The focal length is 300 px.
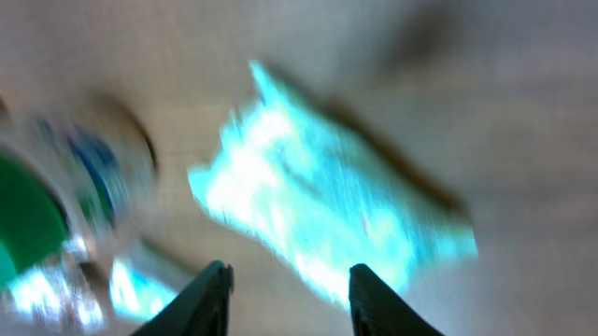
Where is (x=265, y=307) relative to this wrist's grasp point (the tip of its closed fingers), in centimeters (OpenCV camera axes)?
(-2.3, 7.0, 13.0)

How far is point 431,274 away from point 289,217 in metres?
0.09

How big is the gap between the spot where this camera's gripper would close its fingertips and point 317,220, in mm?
64

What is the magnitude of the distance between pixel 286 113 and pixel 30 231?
0.12m

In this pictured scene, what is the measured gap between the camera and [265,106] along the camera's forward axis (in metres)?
0.14

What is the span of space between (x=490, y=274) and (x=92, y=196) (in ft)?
0.67

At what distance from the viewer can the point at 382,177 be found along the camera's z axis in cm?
14.4

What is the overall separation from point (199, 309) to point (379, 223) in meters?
0.10

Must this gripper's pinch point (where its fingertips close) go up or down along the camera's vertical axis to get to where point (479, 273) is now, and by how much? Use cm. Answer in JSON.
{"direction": "down", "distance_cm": 2.2}

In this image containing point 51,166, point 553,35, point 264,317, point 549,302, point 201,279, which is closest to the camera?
point 201,279

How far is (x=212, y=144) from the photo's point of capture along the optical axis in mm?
167

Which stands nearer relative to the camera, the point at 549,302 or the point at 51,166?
the point at 51,166

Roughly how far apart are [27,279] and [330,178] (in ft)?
0.87

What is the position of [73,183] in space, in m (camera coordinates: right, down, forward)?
(-0.099, 0.007, 0.133)

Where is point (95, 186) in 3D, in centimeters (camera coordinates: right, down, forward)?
(-9.5, 0.9, 14.3)

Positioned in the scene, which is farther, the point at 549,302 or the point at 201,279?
the point at 549,302

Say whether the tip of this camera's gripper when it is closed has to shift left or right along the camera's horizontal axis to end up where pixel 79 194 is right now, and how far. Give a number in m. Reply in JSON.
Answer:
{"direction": "left", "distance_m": 0.098}

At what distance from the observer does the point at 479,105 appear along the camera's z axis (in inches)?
4.79

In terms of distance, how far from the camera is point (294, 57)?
0.13 m

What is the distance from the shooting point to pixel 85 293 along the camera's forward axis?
252 millimetres

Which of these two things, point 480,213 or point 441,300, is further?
point 441,300

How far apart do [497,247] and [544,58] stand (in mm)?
90

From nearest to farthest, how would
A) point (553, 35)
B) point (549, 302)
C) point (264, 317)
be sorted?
1. point (553, 35)
2. point (549, 302)
3. point (264, 317)

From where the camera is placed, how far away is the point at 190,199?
19.2 centimetres

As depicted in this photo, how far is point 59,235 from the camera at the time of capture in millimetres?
130

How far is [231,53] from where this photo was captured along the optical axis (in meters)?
0.14

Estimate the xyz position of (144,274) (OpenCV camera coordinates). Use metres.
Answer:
(-0.105, 0.075, 0.209)
